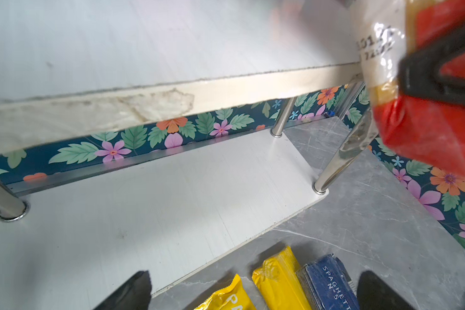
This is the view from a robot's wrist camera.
Q: Quick check: is the end effector to the right of the dark blue pasta box at (x=324, y=278)? Yes or no?
A: No
Q: If the gripper moves 100 mm forward, will its fingertips overshoot the dark blue pasta box at (x=324, y=278)? Yes or no?
A: No
